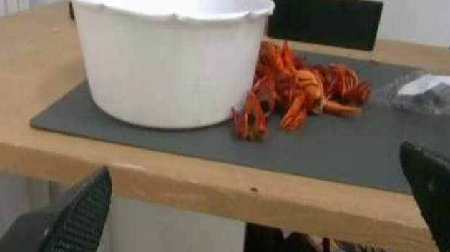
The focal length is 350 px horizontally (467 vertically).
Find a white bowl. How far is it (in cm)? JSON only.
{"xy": [171, 46], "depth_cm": 30.4}
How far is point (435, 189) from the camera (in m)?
0.102
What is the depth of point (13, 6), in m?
0.816
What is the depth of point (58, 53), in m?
0.526
